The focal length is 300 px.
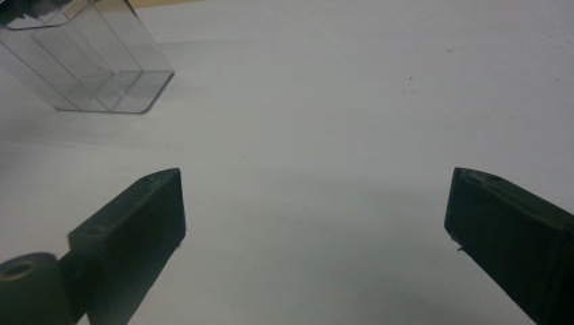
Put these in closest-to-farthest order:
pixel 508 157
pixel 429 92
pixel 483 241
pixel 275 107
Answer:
pixel 483 241
pixel 508 157
pixel 429 92
pixel 275 107

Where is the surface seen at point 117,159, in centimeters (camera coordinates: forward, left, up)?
(23.1, 13.4, 0.2)

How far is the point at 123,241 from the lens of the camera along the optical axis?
0.062m

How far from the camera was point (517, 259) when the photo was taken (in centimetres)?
6.9

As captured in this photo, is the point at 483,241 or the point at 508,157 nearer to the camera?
the point at 483,241

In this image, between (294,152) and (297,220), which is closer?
(297,220)

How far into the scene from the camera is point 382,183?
165 mm

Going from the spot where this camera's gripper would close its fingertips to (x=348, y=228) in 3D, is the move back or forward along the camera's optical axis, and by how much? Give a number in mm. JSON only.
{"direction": "forward", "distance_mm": 42}

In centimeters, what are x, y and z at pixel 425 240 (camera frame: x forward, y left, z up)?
(14.2, -6.7, -3.8)

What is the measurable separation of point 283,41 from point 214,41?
0.079 meters

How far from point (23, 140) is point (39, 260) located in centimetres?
31.8

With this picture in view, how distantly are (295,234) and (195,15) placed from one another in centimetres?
30.9

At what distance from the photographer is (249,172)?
191mm

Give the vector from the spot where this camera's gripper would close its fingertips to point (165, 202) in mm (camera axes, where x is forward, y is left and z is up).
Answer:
(-34, 41, -4)

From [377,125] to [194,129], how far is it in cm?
13.6

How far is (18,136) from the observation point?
0.947 feet

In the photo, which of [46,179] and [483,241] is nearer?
[483,241]

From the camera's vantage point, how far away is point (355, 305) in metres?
0.133

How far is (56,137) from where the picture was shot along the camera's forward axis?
27.0cm

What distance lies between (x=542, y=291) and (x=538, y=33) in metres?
0.217

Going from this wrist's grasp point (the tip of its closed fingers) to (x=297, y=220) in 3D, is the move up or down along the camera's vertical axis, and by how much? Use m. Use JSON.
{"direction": "down", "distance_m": 0.026}

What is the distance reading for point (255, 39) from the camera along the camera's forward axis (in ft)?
0.936

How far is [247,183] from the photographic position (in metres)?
0.187

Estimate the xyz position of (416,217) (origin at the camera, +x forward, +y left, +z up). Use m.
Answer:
(0.149, -0.066, -0.028)

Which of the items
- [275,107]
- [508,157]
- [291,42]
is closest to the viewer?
[508,157]

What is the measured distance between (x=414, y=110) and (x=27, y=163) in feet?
1.051

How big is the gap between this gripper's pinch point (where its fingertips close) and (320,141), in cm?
8.4
